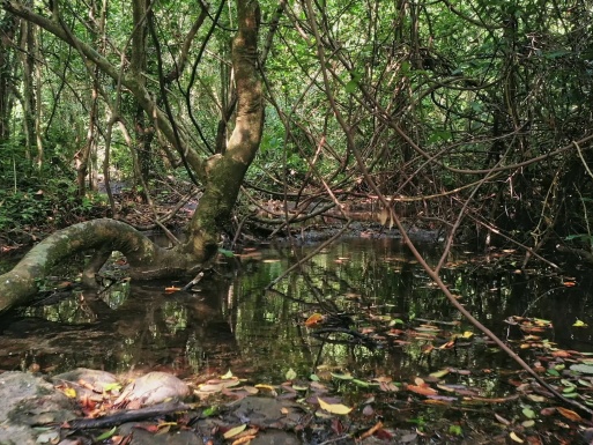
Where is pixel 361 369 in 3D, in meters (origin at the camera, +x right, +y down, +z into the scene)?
(0.40, 0.90, 3.07)

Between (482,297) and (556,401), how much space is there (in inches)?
91.3

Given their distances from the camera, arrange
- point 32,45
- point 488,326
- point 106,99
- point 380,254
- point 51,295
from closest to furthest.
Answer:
point 488,326
point 51,295
point 106,99
point 380,254
point 32,45

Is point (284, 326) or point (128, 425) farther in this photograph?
point (284, 326)

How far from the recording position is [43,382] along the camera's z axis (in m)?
2.68

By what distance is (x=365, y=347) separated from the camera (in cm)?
345

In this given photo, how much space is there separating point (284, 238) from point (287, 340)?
5.33 meters

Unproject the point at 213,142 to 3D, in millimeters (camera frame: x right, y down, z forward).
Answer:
(-2120, -2047, 13113)

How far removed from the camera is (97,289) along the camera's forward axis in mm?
5042

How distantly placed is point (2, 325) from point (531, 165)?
540 cm

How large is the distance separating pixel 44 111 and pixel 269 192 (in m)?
9.11

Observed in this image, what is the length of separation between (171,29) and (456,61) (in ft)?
13.0

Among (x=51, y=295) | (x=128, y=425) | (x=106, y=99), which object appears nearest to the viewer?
(x=128, y=425)

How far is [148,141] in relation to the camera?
10.6m

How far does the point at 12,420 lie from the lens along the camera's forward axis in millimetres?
2330

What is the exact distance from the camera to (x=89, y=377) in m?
2.83

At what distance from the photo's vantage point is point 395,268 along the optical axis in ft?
20.8

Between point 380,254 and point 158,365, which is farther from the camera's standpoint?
point 380,254

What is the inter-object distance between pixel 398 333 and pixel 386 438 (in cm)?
151

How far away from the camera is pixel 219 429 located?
231 cm

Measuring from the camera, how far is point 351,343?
139 inches

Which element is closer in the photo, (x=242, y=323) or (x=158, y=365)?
(x=158, y=365)

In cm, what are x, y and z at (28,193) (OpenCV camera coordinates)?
(-441, -48, 864)
